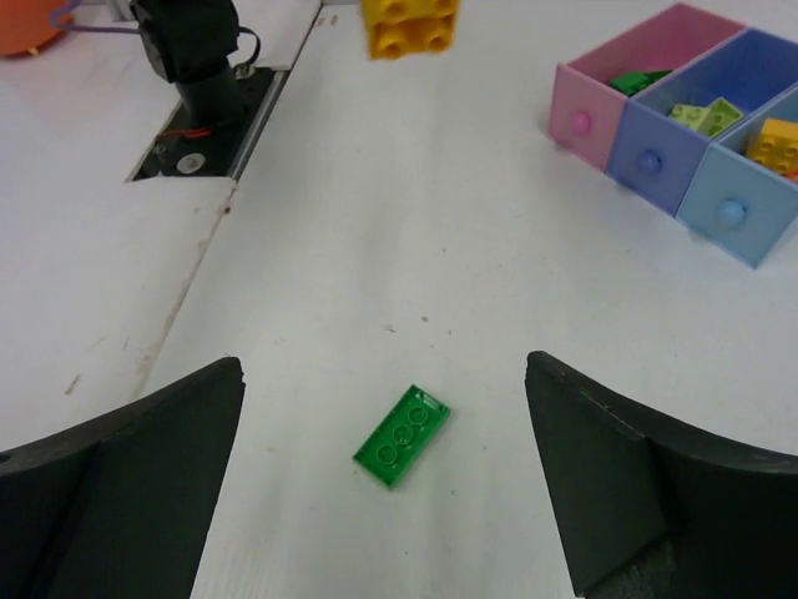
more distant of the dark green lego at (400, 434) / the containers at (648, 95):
containers
